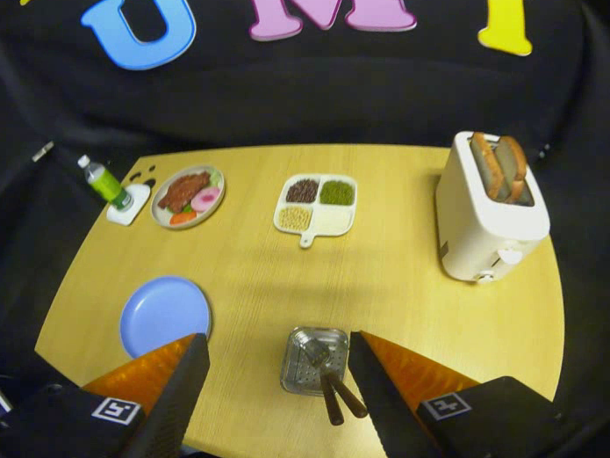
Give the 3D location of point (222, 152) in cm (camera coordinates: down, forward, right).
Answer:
(-25.8, 79.2, -23.9)

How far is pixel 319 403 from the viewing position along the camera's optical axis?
0.340 meters

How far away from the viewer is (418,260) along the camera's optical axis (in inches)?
18.37

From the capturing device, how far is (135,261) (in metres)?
0.575

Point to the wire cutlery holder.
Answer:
[312,359]

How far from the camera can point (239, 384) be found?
377mm

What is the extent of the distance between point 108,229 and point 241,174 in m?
0.421

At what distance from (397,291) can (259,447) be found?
35.7 cm

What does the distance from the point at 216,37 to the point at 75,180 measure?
893 mm

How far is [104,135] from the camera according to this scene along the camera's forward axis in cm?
81.5

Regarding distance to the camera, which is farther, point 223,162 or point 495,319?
point 223,162

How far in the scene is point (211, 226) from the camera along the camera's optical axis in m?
0.604

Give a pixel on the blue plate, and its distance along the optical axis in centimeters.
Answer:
(166, 315), 46.9 centimeters

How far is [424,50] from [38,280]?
57.96 inches

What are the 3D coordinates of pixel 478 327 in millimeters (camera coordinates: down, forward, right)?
(174, 367, 276)

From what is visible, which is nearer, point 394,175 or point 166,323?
point 166,323

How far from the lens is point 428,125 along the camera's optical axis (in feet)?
2.134

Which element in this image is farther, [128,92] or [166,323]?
[128,92]

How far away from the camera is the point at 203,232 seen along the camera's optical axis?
59.6 cm
